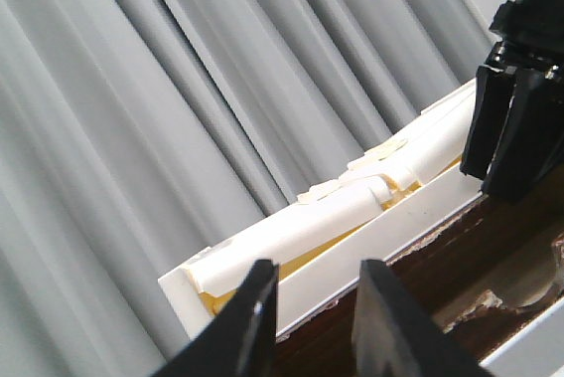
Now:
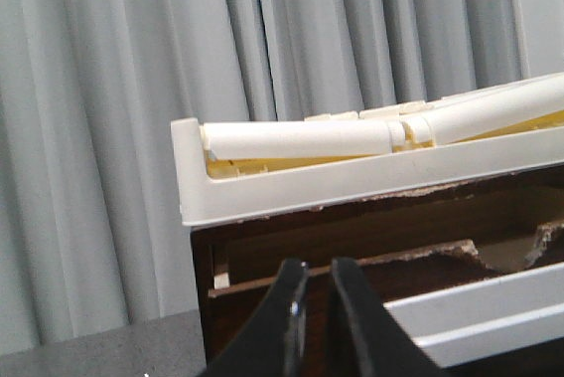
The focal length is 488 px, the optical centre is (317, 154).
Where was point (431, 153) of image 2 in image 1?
[422, 194]
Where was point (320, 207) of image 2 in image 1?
[335, 301]
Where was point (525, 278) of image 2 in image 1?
[562, 306]
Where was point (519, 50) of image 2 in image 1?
[481, 23]
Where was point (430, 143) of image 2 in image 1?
[417, 184]
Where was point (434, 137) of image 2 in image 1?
[418, 177]
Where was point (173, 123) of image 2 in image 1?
[159, 281]
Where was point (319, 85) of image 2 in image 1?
[307, 141]
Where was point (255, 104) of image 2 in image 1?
[256, 187]
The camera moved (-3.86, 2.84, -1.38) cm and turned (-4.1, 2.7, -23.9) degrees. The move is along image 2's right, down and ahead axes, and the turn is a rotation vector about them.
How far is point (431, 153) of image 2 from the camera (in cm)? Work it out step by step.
In image 1: (422, 194)
Lens distortion: small
With the camera's turn undone = (422, 194) rotated by (4.1, -2.7, 23.9) degrees = (381, 194)
Shift in x = 381 − 431 = -50 px
Pixels from centre = 381 − 317 = 64 px
Depth = (focal length × move right − pixels from centre × move ahead) ÷ shift = (488 × (-3.86) − 64 × (-1.38)) ÷ (-50) = (-1883.68 − (-88.32)) ÷ (-50) = -1795.36 ÷ (-50) = 35.9 cm
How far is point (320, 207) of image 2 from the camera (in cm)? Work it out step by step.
In image 1: (335, 301)
Lens distortion: small
With the camera's turn undone = (335, 301) rotated by (4.1, -2.7, 23.9) degrees = (260, 255)
Shift in x = 260 − 320 = -60 px
Pixels from centre = 260 − 317 = -57 px
Depth = (focal length × move right − pixels from centre × move ahead) ÷ shift = (488 × (-3.86) − (-57) × (-1.38)) ÷ (-60) = (-1883.68 − 78.66) ÷ (-60) = -1962.34 ÷ (-60) = 32.7 cm
